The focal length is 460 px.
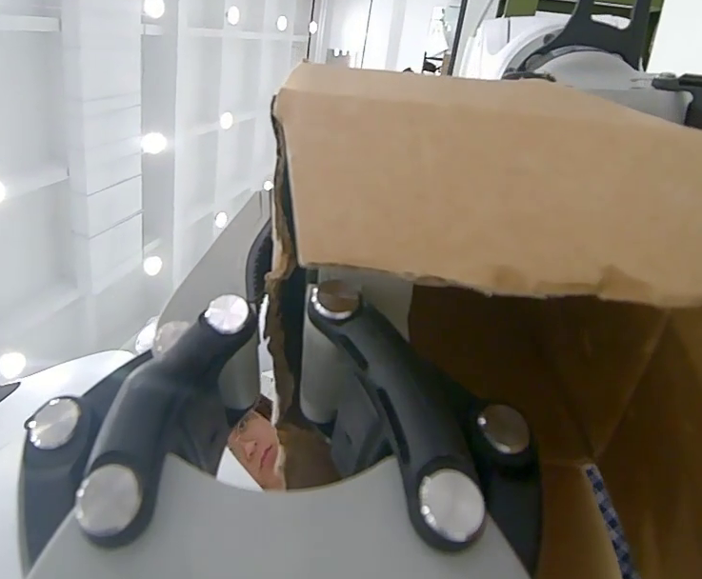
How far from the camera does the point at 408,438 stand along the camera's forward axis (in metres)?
0.072

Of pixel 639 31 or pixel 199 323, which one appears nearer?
pixel 199 323

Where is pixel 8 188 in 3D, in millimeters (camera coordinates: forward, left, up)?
(3598, 3039, 845)

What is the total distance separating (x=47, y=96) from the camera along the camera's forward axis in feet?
11.847

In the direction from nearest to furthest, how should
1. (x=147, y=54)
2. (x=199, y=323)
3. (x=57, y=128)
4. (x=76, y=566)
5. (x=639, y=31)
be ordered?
(x=76, y=566) < (x=199, y=323) < (x=639, y=31) < (x=57, y=128) < (x=147, y=54)

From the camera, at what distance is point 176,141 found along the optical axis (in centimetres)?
459.2

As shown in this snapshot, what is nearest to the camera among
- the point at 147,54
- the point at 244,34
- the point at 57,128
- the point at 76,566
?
the point at 76,566

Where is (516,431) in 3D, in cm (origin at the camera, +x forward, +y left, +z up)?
(7.8, -2.5, -2.1)

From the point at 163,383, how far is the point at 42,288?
512.1 cm

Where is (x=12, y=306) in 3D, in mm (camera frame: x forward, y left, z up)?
(4014, 3150, -197)

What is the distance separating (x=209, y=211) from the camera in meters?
5.540

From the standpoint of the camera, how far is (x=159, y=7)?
4052 mm

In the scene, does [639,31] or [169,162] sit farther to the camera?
[169,162]

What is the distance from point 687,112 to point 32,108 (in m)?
4.769

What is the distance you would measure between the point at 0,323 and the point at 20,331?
18.9cm

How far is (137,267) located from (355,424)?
5354 mm

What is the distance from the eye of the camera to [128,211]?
454.0 centimetres

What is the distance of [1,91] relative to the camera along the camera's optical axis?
3.264 m

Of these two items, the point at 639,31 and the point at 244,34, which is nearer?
the point at 639,31

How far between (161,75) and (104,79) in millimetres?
671

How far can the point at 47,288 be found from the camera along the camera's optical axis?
4.287 m

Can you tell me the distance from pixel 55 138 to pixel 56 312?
5.591ft

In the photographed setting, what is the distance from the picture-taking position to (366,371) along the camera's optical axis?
3.24 inches
